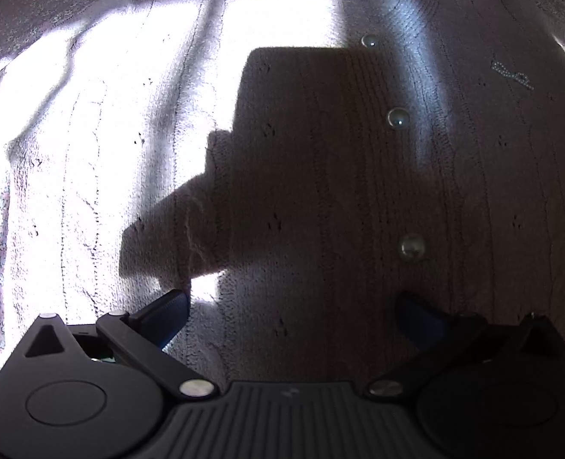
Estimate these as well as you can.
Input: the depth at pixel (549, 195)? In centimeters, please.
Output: 12 centimeters.
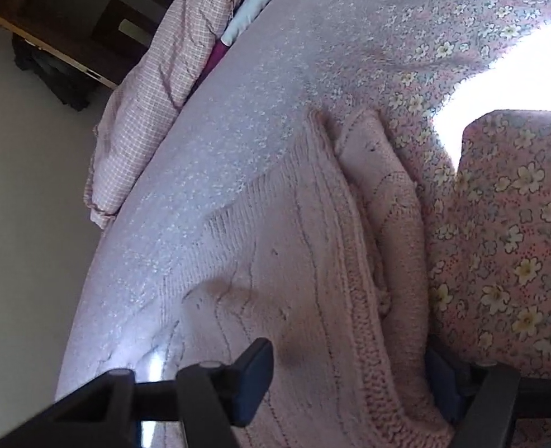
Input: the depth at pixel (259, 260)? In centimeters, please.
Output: 21 centimeters.
